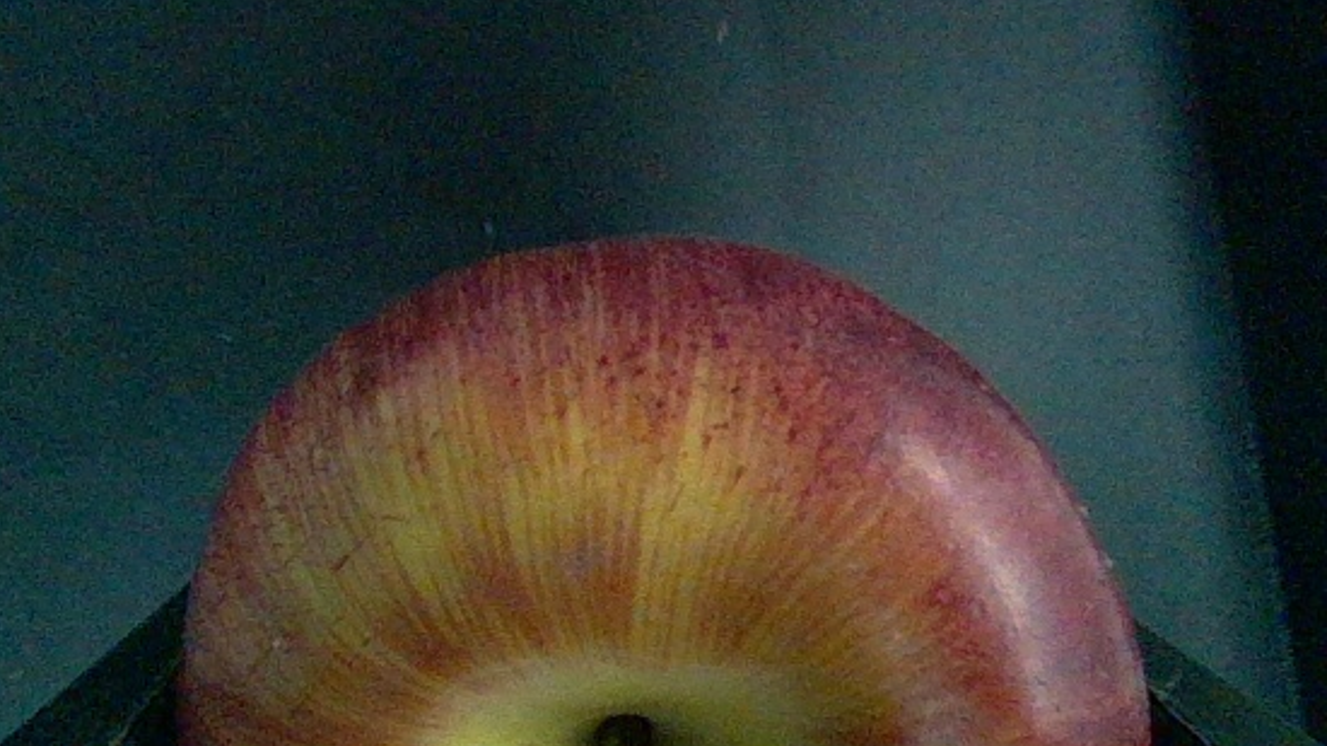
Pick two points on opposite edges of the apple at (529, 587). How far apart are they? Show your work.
Real span ≈ 6.7 cm
Endpoints: (191, 587), (1118, 587)
Span in the image = 1118 - 191 = 927 px
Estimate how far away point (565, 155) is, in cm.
26.6
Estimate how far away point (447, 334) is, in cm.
6.5
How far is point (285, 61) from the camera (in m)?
0.27
